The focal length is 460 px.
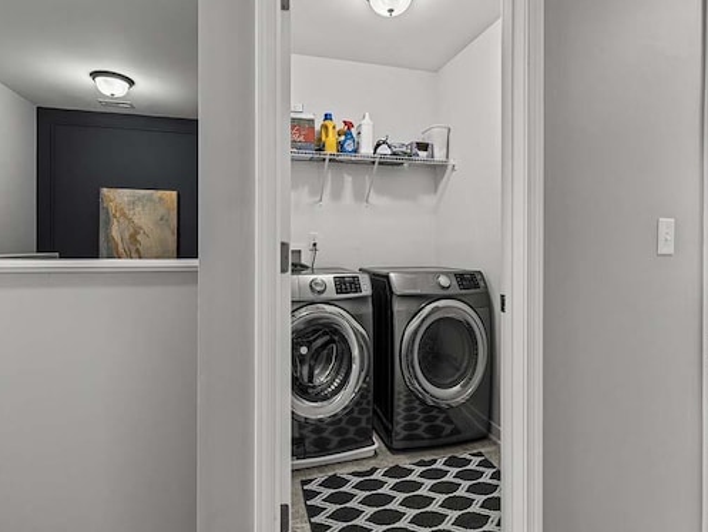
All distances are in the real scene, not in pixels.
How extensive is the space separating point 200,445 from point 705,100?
202 cm

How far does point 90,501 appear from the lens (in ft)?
4.90

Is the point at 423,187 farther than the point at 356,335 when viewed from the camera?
Yes

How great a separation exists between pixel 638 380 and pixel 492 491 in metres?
0.97

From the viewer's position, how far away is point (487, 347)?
8.80ft

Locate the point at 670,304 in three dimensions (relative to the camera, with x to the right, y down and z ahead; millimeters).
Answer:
(1108, 135, 1608)

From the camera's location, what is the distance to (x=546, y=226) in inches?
57.3

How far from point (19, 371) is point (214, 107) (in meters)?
1.05

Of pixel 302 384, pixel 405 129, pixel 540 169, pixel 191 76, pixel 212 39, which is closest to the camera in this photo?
pixel 212 39

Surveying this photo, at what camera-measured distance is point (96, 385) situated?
1500mm

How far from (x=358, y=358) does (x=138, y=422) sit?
1160 mm

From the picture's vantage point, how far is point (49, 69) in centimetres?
206

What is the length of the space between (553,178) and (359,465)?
1.77 m

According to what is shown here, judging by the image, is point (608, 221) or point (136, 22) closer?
point (608, 221)

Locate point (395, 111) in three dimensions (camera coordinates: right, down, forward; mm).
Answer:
(306, -1139, 3374)

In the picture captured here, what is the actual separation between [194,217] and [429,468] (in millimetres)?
1730

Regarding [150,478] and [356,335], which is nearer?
[150,478]

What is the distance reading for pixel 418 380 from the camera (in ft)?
8.35

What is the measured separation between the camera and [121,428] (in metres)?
1.52

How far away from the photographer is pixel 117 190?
6.51ft

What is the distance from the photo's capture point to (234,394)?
125 centimetres

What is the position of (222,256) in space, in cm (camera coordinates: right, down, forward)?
(-35, -3, 123)

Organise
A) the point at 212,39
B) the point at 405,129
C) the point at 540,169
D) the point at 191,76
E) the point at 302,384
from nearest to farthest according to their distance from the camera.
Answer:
the point at 212,39 → the point at 540,169 → the point at 191,76 → the point at 302,384 → the point at 405,129
